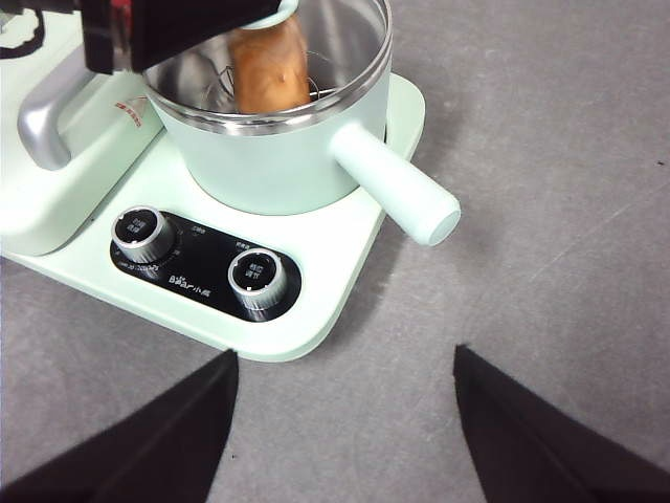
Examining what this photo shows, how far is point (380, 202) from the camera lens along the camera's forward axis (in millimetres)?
270

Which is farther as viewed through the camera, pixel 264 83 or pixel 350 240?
pixel 350 240

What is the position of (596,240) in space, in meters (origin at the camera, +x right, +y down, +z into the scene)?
(0.198, -0.008, 0.372)

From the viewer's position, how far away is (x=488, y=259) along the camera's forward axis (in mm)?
368

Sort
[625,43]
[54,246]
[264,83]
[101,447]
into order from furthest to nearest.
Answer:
[625,43] > [54,246] > [264,83] > [101,447]

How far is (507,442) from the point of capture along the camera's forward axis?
89mm

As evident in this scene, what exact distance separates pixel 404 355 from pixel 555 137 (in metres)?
0.249

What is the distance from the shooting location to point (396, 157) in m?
0.266

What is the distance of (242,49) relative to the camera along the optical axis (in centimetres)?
28.1

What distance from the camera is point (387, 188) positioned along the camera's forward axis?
0.260 m

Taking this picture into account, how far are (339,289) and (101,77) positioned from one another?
22.2cm

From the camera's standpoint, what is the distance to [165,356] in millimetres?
337

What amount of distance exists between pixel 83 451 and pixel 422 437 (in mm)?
261

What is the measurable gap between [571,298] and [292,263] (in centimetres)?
20.6

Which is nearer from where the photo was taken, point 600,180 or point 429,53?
point 600,180

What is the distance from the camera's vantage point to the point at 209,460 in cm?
10.3

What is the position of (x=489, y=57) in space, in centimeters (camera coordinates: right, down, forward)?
(15.0, -19.8, 48.8)
